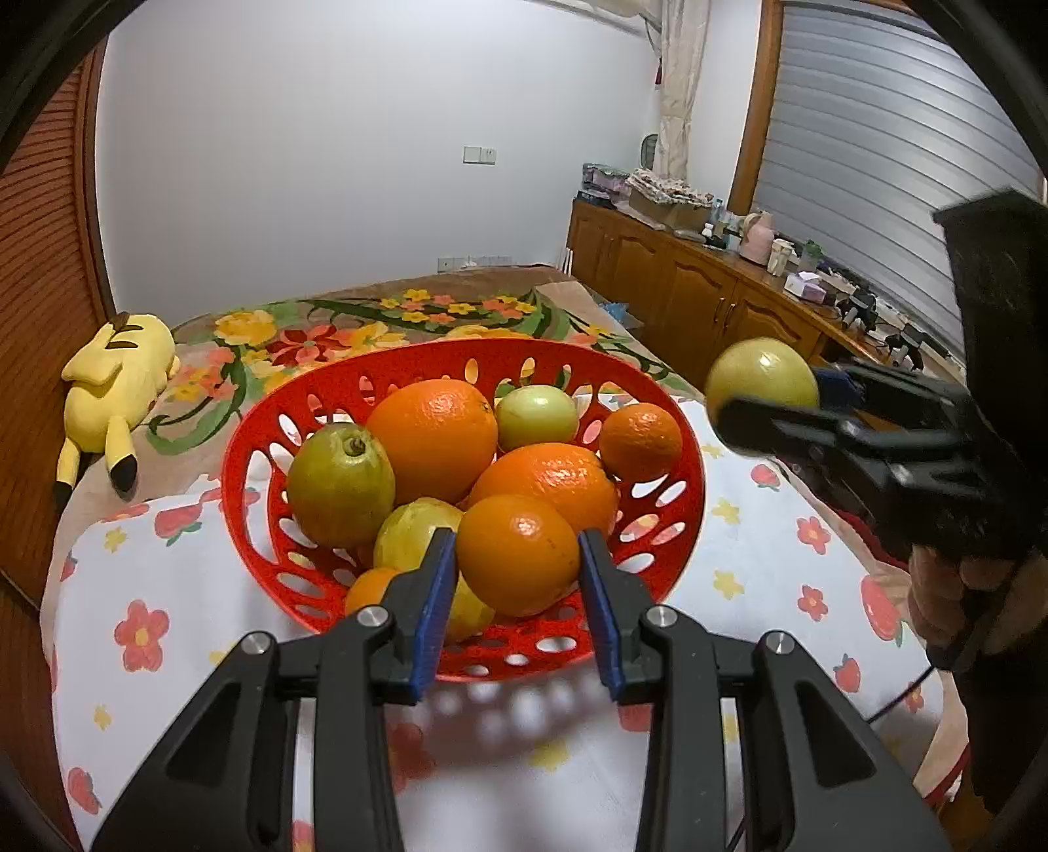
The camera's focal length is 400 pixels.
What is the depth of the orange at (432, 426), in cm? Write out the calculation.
Physical size ≈ 7.1 cm
Endpoints: (415, 383), (460, 498)
Size in the image = √((460 - 415)² + (498 - 383)²) = 123 px
Depth = focal length · physical size / size in the image = 400 · 7.1 / 123 = 23.1 cm
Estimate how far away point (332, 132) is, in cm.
126.5
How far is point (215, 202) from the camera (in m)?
1.19
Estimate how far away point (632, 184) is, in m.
1.54
